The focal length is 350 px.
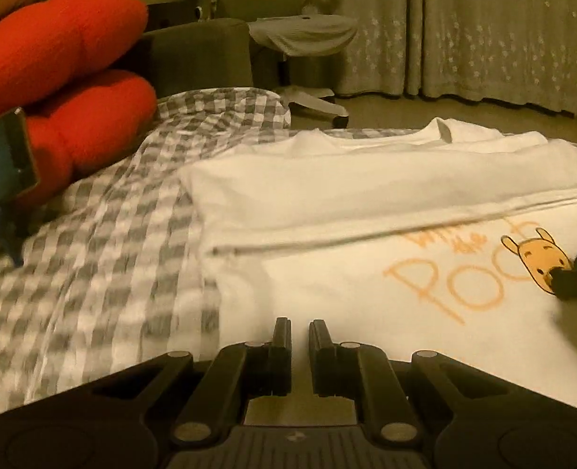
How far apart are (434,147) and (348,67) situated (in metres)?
1.591

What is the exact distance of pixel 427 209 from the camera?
0.233m

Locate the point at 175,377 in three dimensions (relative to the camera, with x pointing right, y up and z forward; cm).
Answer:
(-2.9, -3.6, 8.1)

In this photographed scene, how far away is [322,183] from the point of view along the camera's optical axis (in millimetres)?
265

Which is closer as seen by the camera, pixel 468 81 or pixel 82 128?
pixel 82 128

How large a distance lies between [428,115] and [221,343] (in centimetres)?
171.0

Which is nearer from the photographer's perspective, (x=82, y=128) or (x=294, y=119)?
(x=82, y=128)

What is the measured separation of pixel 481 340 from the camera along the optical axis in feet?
0.516

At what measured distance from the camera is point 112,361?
164 mm

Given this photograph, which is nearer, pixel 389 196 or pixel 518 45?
pixel 389 196

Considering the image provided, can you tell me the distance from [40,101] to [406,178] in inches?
17.08

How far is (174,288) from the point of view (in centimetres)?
20.2

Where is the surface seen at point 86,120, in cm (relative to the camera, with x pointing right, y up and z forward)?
(-23.7, 13.5, 34.8)

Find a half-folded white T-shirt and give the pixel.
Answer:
[386, 192]

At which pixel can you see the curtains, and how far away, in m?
(499,8), 1.336 m

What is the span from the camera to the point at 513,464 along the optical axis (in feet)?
0.139

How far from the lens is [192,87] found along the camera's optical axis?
55.8 cm

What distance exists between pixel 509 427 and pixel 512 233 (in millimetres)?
210

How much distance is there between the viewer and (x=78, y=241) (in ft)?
0.872
